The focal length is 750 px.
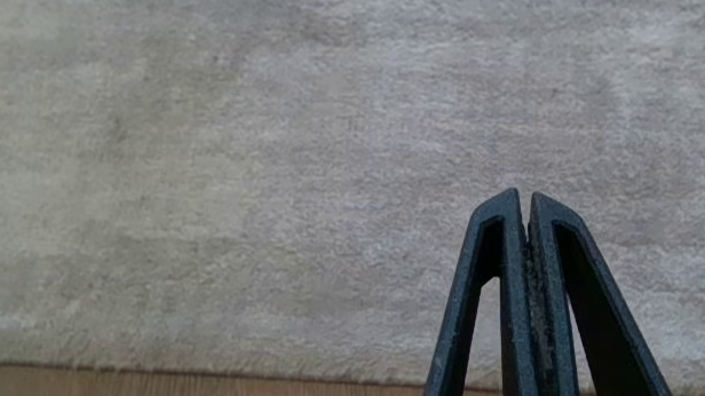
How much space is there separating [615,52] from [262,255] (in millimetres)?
378

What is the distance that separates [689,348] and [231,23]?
0.52 meters

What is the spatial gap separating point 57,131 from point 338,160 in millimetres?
267

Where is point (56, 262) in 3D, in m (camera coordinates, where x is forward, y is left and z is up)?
(0.709, 0.265, -0.061)

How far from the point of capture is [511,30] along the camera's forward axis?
70.0 cm

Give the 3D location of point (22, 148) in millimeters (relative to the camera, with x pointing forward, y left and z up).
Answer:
(743, 304, 44)

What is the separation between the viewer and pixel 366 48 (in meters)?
0.72

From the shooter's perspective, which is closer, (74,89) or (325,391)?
(325,391)

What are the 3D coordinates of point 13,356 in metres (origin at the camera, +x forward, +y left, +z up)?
(0.699, 0.301, -0.144)

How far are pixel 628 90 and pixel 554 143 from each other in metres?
0.09

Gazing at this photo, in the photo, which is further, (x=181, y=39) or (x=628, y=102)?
(x=181, y=39)

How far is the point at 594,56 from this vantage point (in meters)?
0.68

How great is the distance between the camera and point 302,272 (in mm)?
670

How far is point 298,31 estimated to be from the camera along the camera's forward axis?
2.405 feet

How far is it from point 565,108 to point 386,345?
0.27 m

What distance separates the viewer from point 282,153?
0.70m

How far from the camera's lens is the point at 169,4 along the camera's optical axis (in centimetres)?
76.1

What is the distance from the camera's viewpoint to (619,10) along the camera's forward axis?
27.10 inches

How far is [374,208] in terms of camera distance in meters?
0.68

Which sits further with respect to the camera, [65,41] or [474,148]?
[65,41]

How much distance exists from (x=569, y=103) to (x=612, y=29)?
87mm
